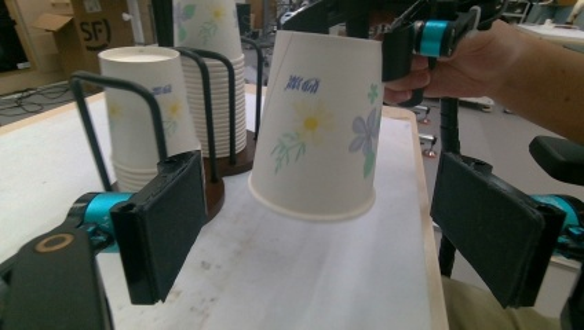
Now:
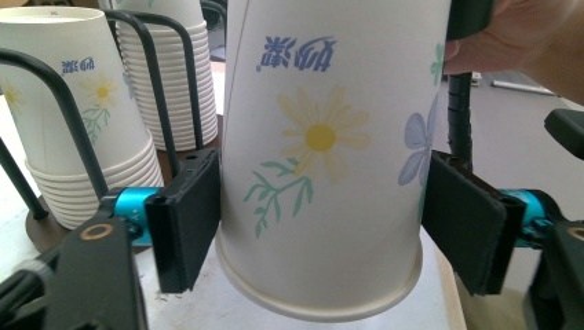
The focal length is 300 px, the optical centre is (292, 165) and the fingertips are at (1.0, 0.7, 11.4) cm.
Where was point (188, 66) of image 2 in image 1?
[230, 89]
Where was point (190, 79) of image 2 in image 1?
[231, 99]
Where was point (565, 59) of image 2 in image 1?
[519, 92]
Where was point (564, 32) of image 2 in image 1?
[513, 72]
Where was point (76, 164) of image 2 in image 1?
[150, 162]
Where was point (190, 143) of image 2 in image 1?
[226, 151]
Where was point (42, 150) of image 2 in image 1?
[127, 150]
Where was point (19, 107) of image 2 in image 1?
[119, 118]
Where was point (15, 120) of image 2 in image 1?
[112, 127]
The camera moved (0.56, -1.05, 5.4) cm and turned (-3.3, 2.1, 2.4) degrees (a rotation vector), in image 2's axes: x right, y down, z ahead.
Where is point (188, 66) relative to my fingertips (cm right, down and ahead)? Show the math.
Same point in image 1: (230, 89)
Lens distortion: small
Without the rotation = (230, 89) rotated by (3.3, -2.1, -2.4) degrees = (214, 73)
Shift in x = 214 - 188 = 26 px
Pixels from centre = 214 - 292 = -78 px
Depth = (focal length * move right - pixels from centre * move ahead) / shift = (300 * 0.56 - (-78) * 5.4) / 26 = (168 - (-421.2)) / 26 = 589.2 / 26 = 22.7 cm
Right of the camera = (x - centre x) * depth / focal length = (188 - 292) * 22.7 / 300 = -7.9 cm
Down from the camera = (y - centre y) * depth / focal length = (66 - 165) * 22.7 / 300 = -7.5 cm
Offset = (right, down, depth) - fingertips = (-7.9, -7.5, 22.7) - (1.0, 0.7, 11.4) = (-8.9, -8.2, 11.3) cm
Between the fingers? no
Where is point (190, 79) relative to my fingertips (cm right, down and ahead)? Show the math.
Same point in image 1: (231, 99)
Lens distortion: small
Without the rotation = (231, 99) rotated by (3.3, -2.1, -2.4) degrees = (215, 83)
Shift in x = 215 - 190 = 25 px
Pixels from centre = 215 - 292 = -77 px
Depth = (focal length * move right - pixels from centre * move ahead) / shift = (300 * 0.56 - (-77) * 5.4) / 25 = (168 - (-415.8)) / 25 = 583.8 / 25 = 23.4 cm
Right of the camera = (x - centre x) * depth / focal length = (190 - 292) * 23.4 / 300 = -8.0 cm
Down from the camera = (y - centre y) * depth / focal length = (79 - 165) * 23.4 / 300 = -6.7 cm
Offset = (right, down, depth) - fingertips = (-8.0, -6.7, 23.4) - (1.0, 0.7, 11.4) = (-9.0, -7.4, 12.0) cm
Between the fingers? no
